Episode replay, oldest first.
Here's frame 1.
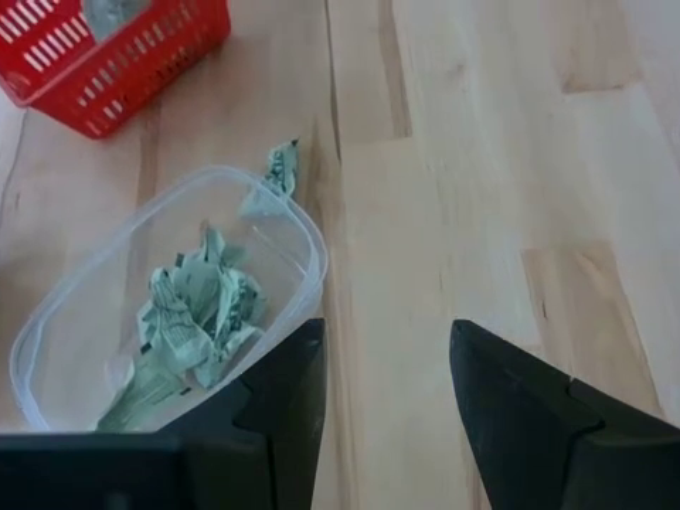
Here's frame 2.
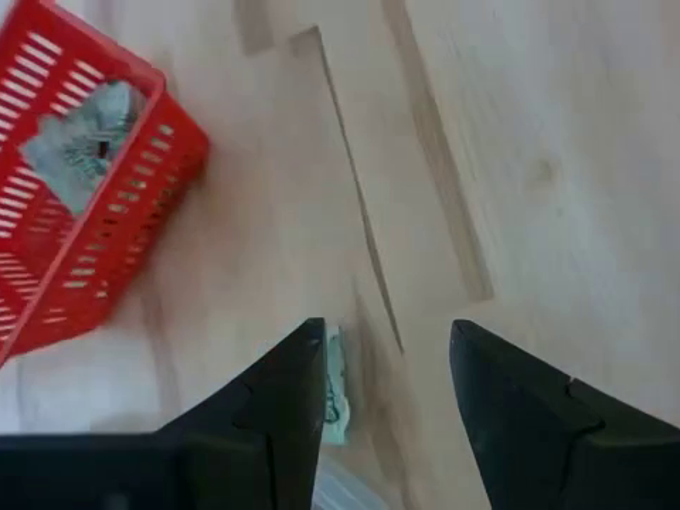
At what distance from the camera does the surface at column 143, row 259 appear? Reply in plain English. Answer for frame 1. The surface at column 143, row 259 has a depth from the camera of 27.1 centimeters.
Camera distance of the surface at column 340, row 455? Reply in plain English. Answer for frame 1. The camera sees the surface at column 340, row 455 at a depth of 21.0 centimeters.
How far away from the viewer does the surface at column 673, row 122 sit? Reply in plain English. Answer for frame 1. The camera sees the surface at column 673, row 122 at a depth of 24.2 centimeters.
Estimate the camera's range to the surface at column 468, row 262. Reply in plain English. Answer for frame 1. Seen from the camera, the surface at column 468, row 262 lies at a depth of 23.4 centimeters.
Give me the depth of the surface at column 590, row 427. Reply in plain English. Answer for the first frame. The surface at column 590, row 427 is at a depth of 5.9 centimeters.
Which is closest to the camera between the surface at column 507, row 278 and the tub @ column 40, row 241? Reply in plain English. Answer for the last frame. From the camera's viewpoint, the closer of the surface at column 507, row 278 and the tub @ column 40, row 241 is the surface at column 507, row 278.
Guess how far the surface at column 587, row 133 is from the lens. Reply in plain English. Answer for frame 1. The picture puts the surface at column 587, row 133 at a depth of 24.8 centimeters.
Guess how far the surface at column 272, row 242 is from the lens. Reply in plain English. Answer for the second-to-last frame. The distance between the lens and the surface at column 272, row 242 is 25.9 centimeters.
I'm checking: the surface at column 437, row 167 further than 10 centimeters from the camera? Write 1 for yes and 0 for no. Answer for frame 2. 1
